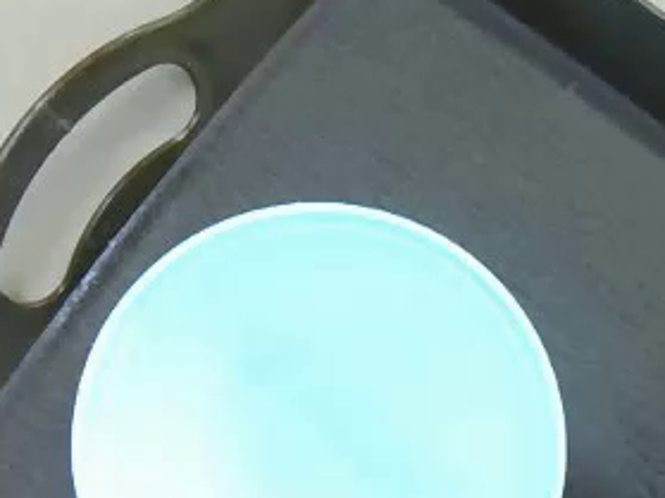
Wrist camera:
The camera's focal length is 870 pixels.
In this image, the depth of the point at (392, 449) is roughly eight inches.
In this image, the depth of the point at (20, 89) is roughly eleven inches.
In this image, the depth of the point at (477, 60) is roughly ten inches.
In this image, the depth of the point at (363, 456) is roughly eight inches.
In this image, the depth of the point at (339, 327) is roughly eight inches.
